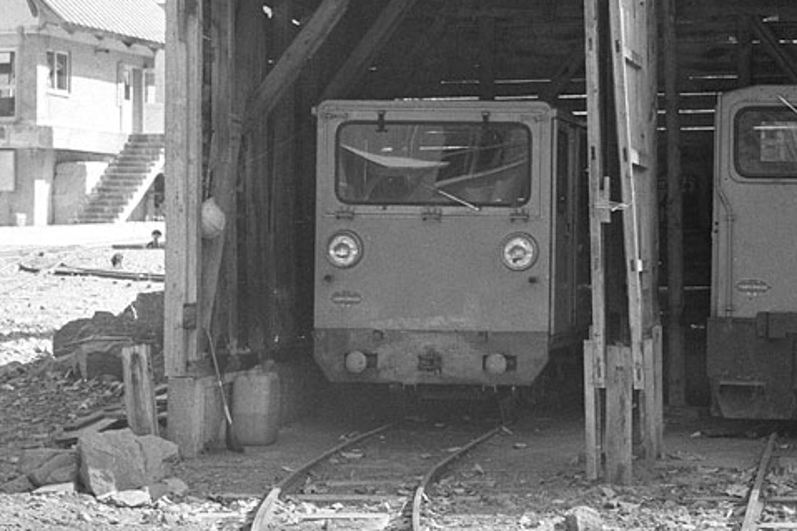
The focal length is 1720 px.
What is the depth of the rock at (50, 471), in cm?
1043.0
